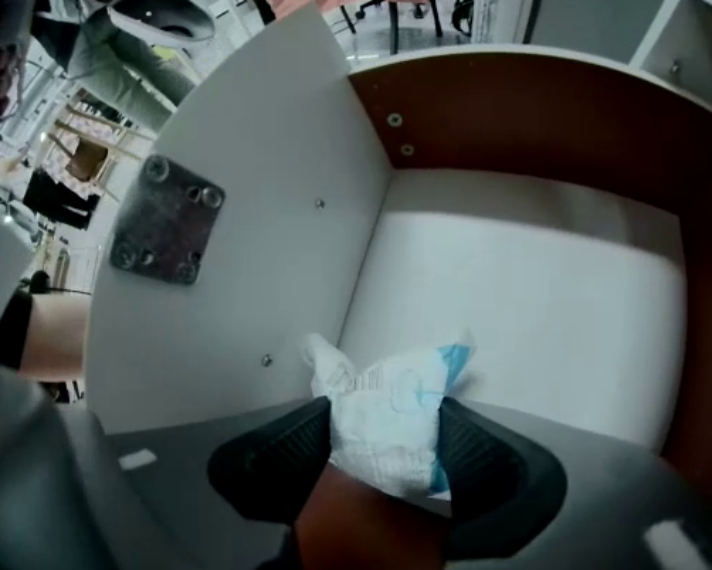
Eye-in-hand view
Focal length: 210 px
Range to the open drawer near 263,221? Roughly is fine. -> 11 cm
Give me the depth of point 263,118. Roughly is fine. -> 9 cm
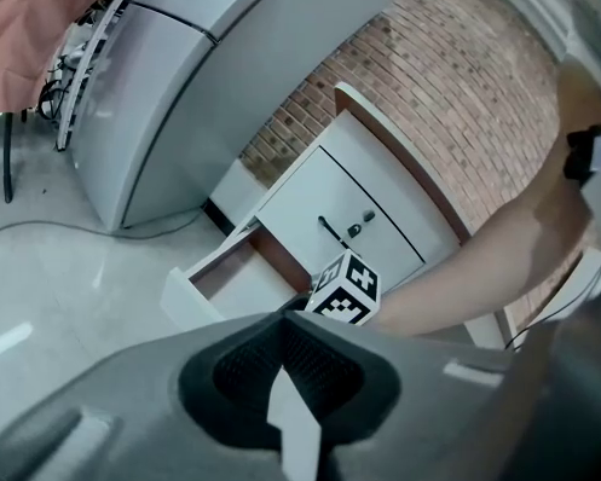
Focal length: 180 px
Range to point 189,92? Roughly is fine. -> 32 cm
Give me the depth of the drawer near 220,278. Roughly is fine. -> 41 cm
